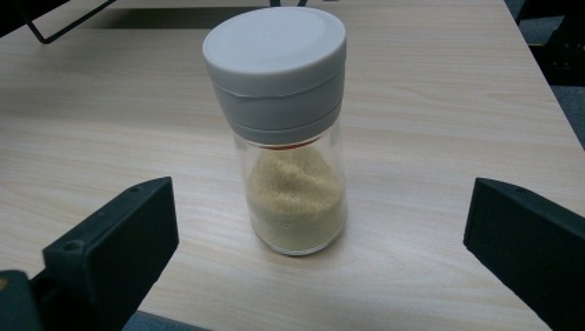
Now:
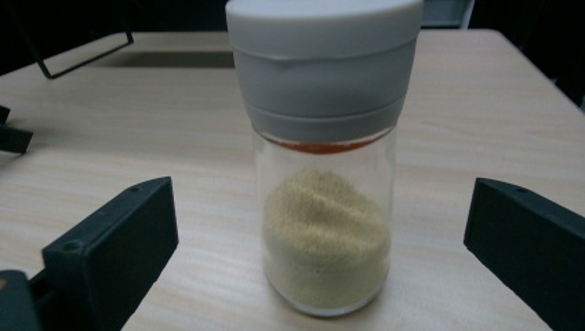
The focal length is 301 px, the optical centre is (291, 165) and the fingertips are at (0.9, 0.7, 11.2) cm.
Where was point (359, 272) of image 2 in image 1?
[317, 225]
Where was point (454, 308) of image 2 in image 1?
[394, 249]
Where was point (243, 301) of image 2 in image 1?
[237, 245]
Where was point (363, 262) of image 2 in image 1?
[319, 218]
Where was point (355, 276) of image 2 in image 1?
[314, 228]
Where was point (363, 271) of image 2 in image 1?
[320, 224]
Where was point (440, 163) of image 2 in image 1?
[405, 128]
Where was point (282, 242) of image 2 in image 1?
[259, 206]
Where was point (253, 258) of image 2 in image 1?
[243, 213]
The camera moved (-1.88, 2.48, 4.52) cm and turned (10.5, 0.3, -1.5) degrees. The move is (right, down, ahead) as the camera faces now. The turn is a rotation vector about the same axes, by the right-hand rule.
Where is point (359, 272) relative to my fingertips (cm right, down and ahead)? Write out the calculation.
In image 1: (317, 225)
Lens distortion: small
Corrected for the turn = (317, 225) rotated by (-10.5, -0.3, 1.5) degrees = (314, 286)
Parallax in x = 314 − 359 = -45 px
Pixels from centre = 314 − 291 = 23 px
Depth = (focal length × move right − pixels from centre × move ahead) ÷ parallax = (301 × (-1.88) − 23 × 4.52) ÷ (-45) = (-565.88 − 103.96) ÷ (-45) = -669.84 ÷ (-45) = 14.9 cm
Right of the camera = (x − centre x) × depth ÷ focal length = (359 − 291) × 14.9 ÷ 301 = 3.4 cm
Down from the camera = (y − centre y) × depth ÷ focal length = (272 − 165) × 14.9 ÷ 301 = 5.3 cm
From the fingertips = (right, down, depth) − fingertips = (3.4, 5.3, 14.9) − (0.9, 0.7, 11.2) = (2.5, 4.6, 3.7) cm
Is that point where the fingertips would close? no
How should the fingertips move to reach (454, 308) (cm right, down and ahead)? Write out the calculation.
In image 1: (394, 249)
Lens distortion: small
Corrected for the turn = (394, 249) rotated by (-10.5, -0.3, 1.5) degrees = (397, 315)
Parallax in x = 397 − 454 = -57 px
Pixels from centre = 397 − 291 = 106 px
Depth = (focal length × move right − pixels from centre × move ahead) ÷ parallax = (301 × (-1.88) − 106 × 4.52) ÷ (-57) = (-565.88 − 479.12) ÷ (-57) = -1045 ÷ (-57) = 18.3 cm
Right of the camera = (x − centre x) × depth ÷ focal length = (454 − 291) × 18.3 ÷ 301 = 9.9 cm
Down from the camera = (y − centre y) × depth ÷ focal length = (308 − 165) × 18.3 ÷ 301 = 8.7 cm
From the fingertips = (right, down, depth) − fingertips = (9.9, 8.7, 18.3) − (0.9, 0.7, 11.2) = (9.0, 8.0, 7.1) cm
Is that point where the fingertips would close? no
